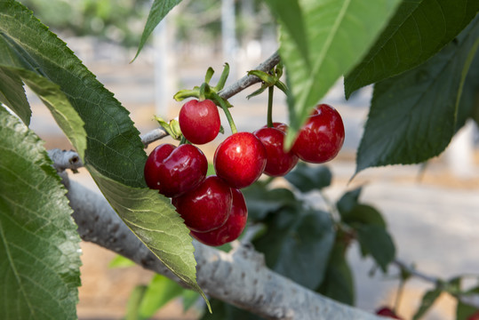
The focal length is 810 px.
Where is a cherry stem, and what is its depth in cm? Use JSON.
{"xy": [270, 106], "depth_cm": 33.7}
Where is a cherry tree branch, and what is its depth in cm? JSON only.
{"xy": [222, 94], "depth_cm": 33.1}
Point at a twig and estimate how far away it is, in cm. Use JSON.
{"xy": [65, 159], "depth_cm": 36.0}
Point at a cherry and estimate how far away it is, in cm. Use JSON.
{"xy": [175, 169], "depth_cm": 31.8}
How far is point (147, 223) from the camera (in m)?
0.299
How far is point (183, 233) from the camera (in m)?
0.303
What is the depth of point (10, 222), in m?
0.281
